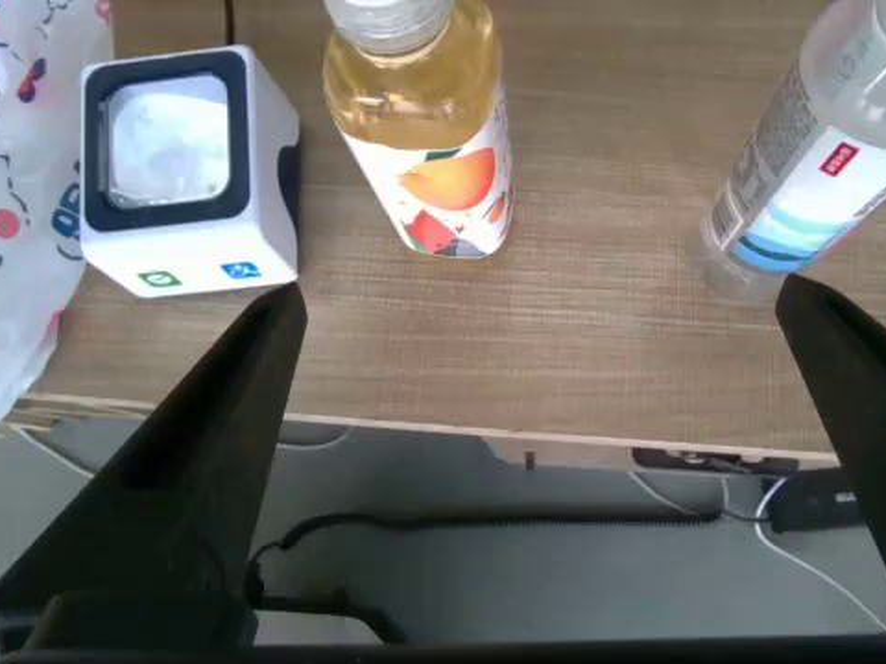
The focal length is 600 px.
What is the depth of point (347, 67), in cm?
19.7
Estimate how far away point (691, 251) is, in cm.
32.6
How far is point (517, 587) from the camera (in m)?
0.94
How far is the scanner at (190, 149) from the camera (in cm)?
31.0
